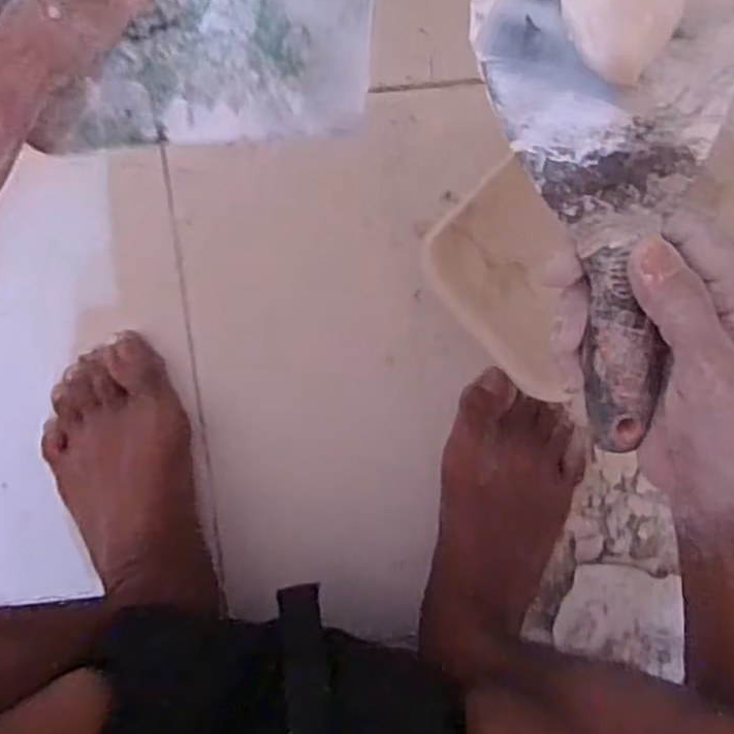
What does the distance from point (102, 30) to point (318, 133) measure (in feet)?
0.257

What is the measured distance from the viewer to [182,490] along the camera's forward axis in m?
0.557

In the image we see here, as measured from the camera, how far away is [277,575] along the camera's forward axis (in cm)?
60.4

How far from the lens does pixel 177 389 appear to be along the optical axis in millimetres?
577

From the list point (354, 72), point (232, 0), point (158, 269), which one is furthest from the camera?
point (158, 269)

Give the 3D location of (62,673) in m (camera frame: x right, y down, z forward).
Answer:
(-0.134, 0.135, 0.388)

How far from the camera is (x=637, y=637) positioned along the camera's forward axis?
56.4 centimetres

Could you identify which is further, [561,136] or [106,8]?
[561,136]

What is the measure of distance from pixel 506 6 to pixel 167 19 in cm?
10.6

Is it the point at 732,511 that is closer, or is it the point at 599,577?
the point at 732,511

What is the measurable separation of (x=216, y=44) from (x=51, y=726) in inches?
11.59

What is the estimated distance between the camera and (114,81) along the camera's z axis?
0.768 ft

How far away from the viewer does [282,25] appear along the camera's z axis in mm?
234

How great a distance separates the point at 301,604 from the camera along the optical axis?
1.660 ft

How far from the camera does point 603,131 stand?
0.261m

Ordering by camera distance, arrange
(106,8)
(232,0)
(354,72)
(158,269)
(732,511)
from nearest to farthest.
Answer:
(106,8)
(232,0)
(354,72)
(732,511)
(158,269)

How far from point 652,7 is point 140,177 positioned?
0.402 meters

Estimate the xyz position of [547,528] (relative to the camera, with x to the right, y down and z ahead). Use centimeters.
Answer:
(13.0, 11.4, 55.9)

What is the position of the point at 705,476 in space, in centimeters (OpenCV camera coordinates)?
(13.2, 4.3, 29.6)

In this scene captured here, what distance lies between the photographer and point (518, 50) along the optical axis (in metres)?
0.245

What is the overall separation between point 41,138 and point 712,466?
0.258 metres

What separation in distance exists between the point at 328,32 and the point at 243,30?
27mm

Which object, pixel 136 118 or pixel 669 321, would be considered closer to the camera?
pixel 136 118
